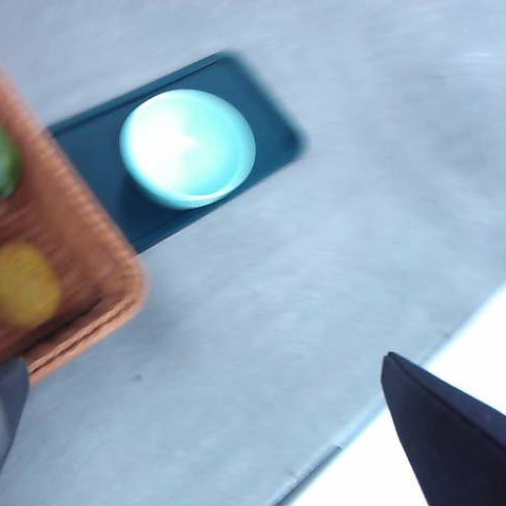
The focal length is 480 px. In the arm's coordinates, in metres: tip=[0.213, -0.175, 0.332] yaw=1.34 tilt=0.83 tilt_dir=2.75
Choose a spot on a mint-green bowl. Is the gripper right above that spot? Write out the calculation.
Mint-green bowl: pixel (186, 147)
Spot straight below the gripper: (145, 453)
Error right in the image ≈ 0.025 m
Error up in the image ≈ 0.299 m
Image right, in the arm's axes = (cos(yaw), sin(yaw)) = (cos(1.34), sin(1.34)) = (0.229, 0.973)
Image up, in the arm's axes = (-sin(yaw), cos(yaw)) = (-0.973, 0.229)
Move = error right · image right + error up · image up = 0.025 · (0.229, 0.973) + 0.299 · (-0.973, 0.229) = (-0.285, 0.093) m
New position = tip + move = (0.213, -0.175) + (-0.285, 0.093) = (-0.072, -0.082) m
Length of the move = √((-0.285)² + 0.093²) = 0.300 m
Lined up (within 0.02 m)? 0.300 ≥ 0.02, so no
